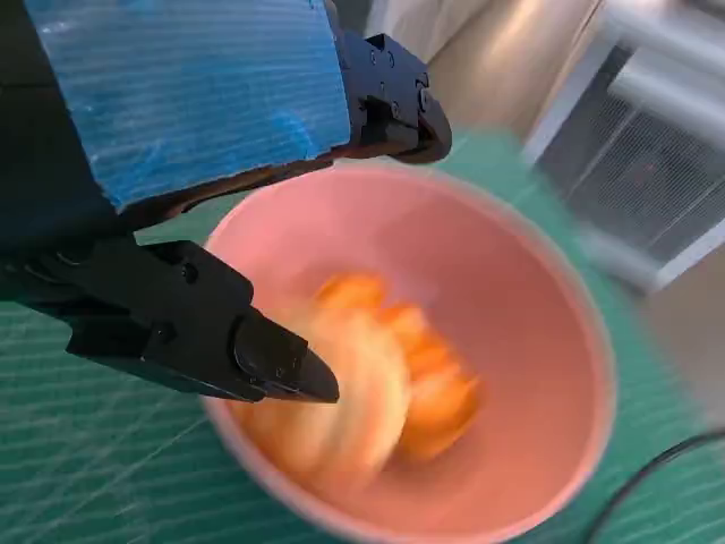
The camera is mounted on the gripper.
Q1. I'd like the distance from the camera to the bowl at <566, 306>. (in cm) Use a full sentence.
A1. The estimated depth of the bowl at <566, 306> from the camera is 23.4 centimetres.

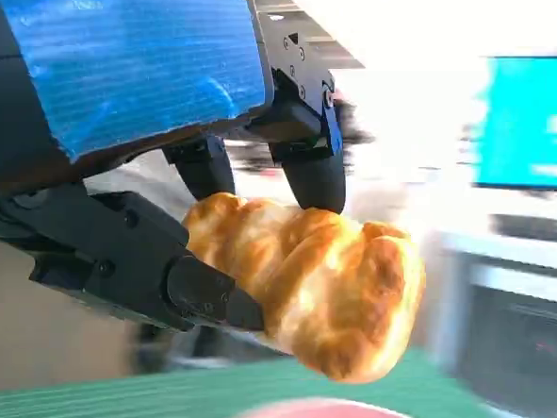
Q2. I'd like the distance from the camera to point <501, 181>. (in cm) Use a full sentence.
A2. The estimated depth of point <501, 181> from the camera is 91.2 centimetres.

